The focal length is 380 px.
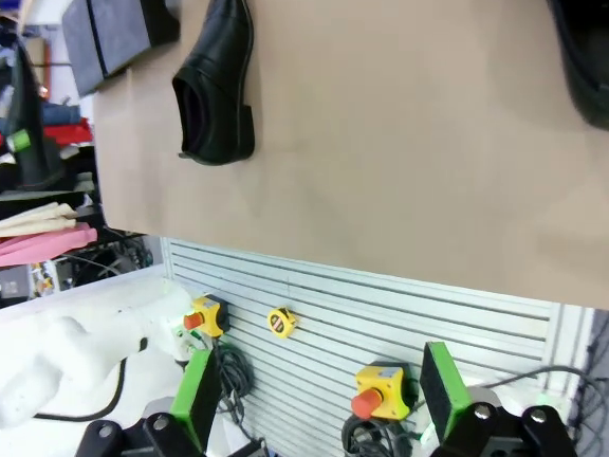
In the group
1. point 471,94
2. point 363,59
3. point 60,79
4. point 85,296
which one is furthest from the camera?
point 60,79

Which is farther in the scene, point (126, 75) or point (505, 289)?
point (126, 75)

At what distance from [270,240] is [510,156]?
0.340 metres

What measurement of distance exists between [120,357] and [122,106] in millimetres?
597

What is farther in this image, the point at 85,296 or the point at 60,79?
the point at 60,79

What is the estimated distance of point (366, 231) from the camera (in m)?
0.429

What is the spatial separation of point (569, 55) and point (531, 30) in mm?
99

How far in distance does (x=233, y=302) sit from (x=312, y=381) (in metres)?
0.267

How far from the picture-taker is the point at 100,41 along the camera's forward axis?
0.664 metres

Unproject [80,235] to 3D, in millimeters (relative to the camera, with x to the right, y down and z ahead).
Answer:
(-1097, 25, 1669)

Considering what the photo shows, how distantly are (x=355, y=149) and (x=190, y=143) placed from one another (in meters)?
0.224

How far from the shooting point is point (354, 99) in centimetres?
40.4

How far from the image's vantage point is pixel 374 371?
22.97 inches

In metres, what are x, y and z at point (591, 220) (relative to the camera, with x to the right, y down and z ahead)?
(0.246, -0.009, 0.265)

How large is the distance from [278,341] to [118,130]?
2.026ft

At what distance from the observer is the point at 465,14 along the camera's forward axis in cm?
30.0

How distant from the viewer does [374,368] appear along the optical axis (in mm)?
591

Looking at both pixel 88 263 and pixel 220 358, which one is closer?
pixel 220 358

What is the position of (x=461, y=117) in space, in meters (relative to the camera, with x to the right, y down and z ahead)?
(0.146, -0.105, 0.330)

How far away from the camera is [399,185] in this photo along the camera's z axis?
1.280 ft

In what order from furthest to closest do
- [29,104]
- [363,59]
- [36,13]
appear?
[36,13] > [29,104] > [363,59]

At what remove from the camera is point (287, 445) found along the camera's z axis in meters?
0.872

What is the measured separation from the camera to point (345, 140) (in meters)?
0.424
